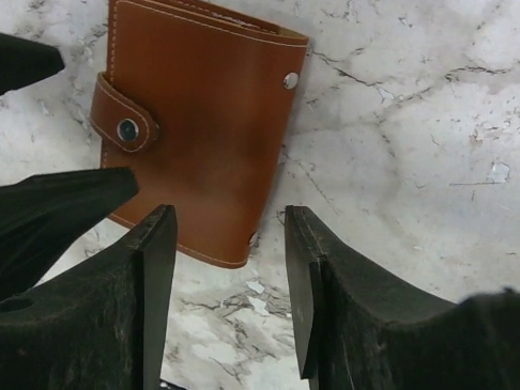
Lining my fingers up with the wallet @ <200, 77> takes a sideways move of 12 millimetres left.
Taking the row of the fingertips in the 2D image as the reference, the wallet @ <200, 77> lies above it.
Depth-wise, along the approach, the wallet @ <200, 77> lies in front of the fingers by 55 millimetres.
